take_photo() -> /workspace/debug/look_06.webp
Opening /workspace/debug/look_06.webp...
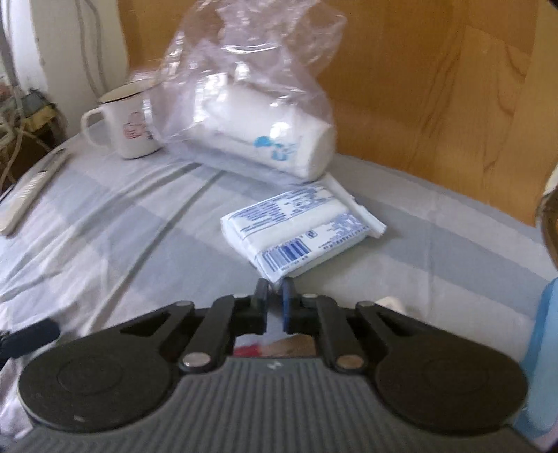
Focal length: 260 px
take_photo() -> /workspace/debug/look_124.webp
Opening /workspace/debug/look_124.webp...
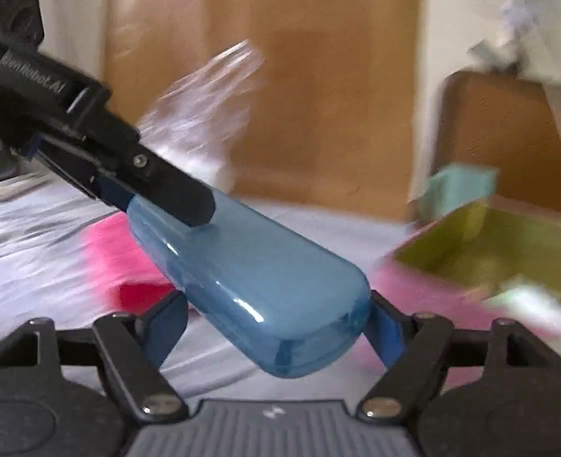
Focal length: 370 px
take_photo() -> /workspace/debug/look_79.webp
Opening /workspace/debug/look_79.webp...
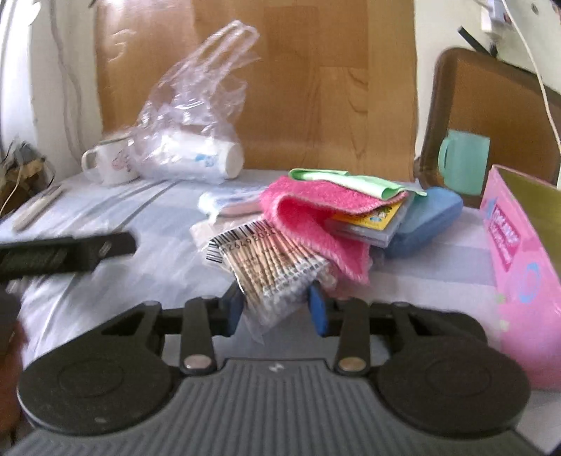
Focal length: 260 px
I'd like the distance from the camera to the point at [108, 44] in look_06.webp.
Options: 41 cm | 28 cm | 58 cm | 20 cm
41 cm
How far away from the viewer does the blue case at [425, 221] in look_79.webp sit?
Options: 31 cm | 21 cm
21 cm
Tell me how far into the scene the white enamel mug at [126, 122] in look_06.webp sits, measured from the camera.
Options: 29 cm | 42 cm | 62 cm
29 cm
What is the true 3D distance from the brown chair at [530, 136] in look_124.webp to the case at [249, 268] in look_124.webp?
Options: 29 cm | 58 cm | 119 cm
58 cm
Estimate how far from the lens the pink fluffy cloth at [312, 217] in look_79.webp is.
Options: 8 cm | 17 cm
17 cm
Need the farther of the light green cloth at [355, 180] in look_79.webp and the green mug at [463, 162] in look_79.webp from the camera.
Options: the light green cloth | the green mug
the green mug
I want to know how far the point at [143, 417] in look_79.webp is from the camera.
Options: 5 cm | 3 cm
3 cm
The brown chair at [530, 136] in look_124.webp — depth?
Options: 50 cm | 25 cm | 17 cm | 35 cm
50 cm
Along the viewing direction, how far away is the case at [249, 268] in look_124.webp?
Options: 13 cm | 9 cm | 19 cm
13 cm
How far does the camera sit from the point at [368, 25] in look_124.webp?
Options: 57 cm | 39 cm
57 cm
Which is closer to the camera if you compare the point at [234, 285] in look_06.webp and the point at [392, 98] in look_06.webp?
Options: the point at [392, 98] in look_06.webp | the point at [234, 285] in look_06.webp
the point at [234, 285] in look_06.webp
